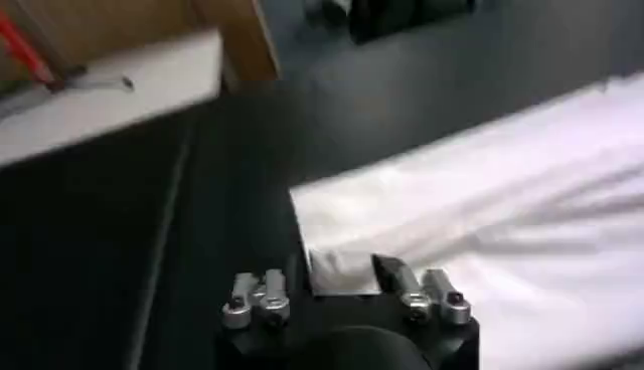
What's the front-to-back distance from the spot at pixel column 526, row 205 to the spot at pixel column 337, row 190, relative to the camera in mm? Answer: 79 mm.
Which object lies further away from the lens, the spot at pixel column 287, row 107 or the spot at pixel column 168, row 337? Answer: The spot at pixel column 287, row 107.
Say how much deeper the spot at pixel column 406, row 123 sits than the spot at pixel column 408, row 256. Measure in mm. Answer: 150 mm.
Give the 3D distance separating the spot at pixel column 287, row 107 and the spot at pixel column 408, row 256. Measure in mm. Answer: 327 mm.
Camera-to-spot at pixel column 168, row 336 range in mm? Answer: 272 mm.
